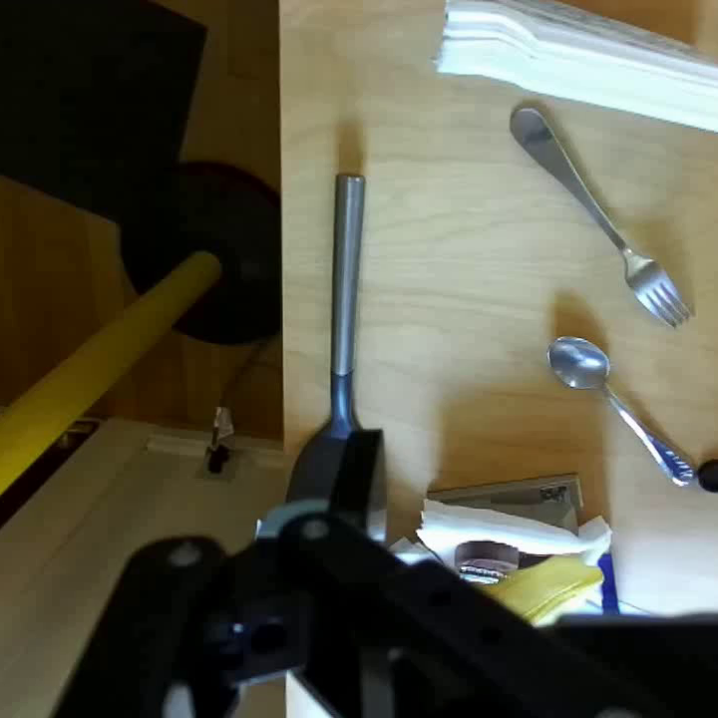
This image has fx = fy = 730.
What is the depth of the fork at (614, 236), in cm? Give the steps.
Real size ≈ 21.0 cm
Edge pixels: (517, 109), (680, 323)
Size in the image = √((680 − 517)² + (323 − 109)²) = 269 px
Distance = focal length × real size ÷ size in the image = 730 × 21.0 ÷ 269 = 57.0 cm
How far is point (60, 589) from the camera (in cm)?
116.6
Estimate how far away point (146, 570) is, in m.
0.102
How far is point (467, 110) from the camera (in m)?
0.525
